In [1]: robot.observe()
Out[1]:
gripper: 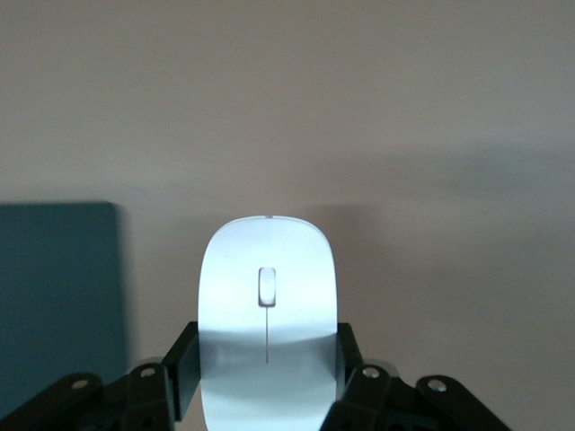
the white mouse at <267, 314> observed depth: 6 inches
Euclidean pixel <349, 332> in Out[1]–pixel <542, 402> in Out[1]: 7 inches
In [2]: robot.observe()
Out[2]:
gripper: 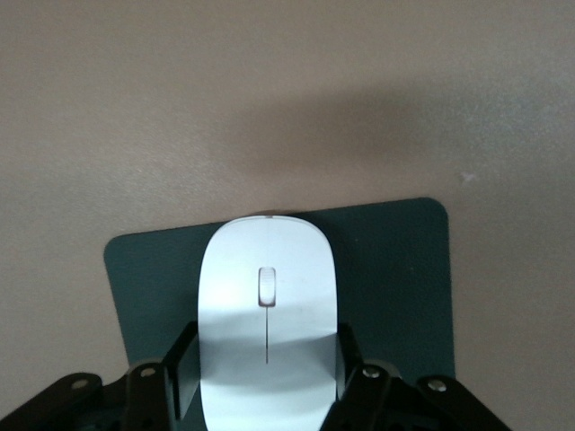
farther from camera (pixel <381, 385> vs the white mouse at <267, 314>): the white mouse at <267, 314>
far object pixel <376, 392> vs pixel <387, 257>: pixel <387, 257>
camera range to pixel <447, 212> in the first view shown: 9 inches
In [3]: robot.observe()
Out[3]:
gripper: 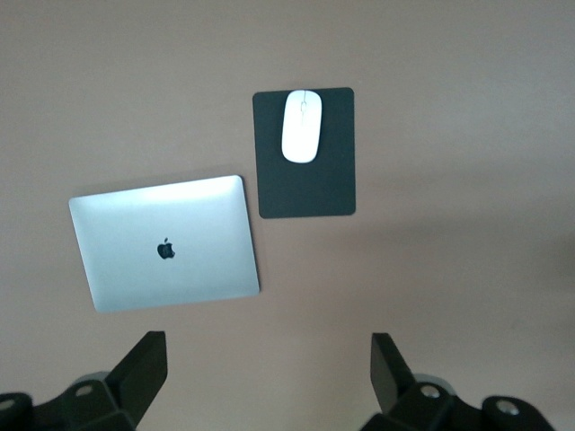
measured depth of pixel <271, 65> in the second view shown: 6 inches
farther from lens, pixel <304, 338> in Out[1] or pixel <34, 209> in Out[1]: pixel <34, 209> in Out[1]
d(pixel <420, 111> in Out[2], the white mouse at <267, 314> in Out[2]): 4 inches
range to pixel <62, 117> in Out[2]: 6 inches
